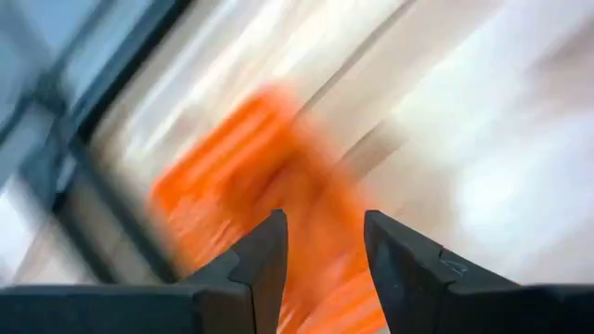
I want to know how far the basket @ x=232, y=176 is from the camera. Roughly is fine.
24 cm.
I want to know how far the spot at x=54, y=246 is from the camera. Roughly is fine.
30 cm.
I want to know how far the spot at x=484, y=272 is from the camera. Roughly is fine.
6 cm.
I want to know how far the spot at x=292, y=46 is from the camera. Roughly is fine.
24 cm.
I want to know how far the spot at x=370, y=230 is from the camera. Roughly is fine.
10 cm.
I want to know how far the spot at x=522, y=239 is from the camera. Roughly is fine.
20 cm.
